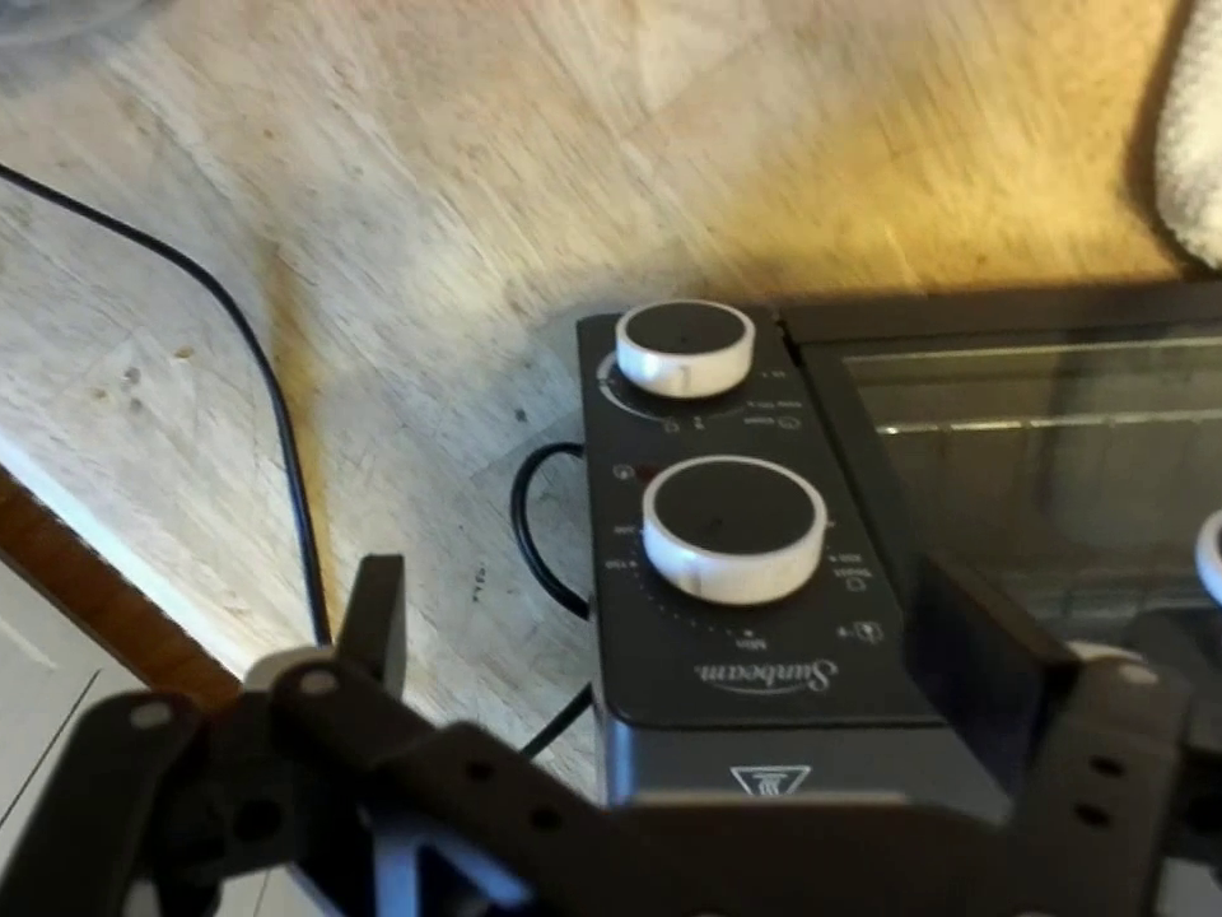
the top knob at pixel <689, 335> breadth: 41 mm
